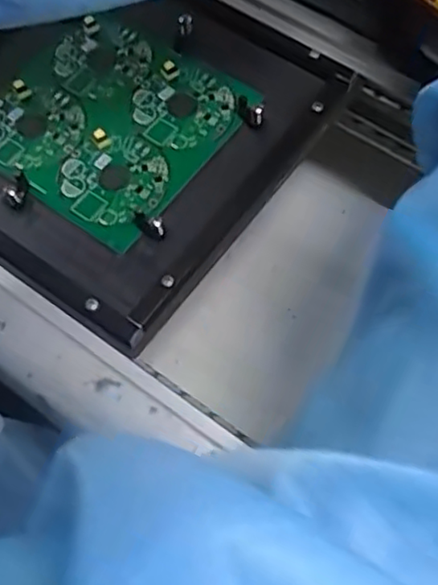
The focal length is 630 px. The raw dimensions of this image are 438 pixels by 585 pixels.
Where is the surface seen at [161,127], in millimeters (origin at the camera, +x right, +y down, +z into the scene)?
(-37, -104, 413)

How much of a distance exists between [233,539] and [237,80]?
34.7 centimetres

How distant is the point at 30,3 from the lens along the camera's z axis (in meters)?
0.293

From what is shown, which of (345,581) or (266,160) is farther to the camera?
(266,160)

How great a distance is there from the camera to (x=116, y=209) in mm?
385

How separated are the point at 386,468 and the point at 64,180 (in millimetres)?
292

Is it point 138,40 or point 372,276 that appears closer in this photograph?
point 372,276

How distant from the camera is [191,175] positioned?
1.295ft

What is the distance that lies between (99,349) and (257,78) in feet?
0.699

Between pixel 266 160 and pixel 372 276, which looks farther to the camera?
pixel 266 160

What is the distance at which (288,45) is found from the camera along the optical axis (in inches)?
17.06

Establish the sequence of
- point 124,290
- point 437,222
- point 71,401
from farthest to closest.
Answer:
point 124,290 > point 71,401 > point 437,222

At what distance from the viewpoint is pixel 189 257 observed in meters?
0.370

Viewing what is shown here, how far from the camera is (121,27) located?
0.451 meters

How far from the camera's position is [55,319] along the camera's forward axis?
34.8cm

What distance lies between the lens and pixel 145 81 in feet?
1.408

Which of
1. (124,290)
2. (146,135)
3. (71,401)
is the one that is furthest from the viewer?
(146,135)

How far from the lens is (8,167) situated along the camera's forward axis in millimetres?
400

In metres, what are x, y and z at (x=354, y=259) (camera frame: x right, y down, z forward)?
(0.101, -0.024, 0.475)

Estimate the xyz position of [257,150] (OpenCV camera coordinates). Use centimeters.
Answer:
(2.4, -8.8, 40.1)

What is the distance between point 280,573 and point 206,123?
1.061ft

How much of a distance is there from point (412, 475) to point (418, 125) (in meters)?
0.183

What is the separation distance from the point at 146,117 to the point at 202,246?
10.3cm
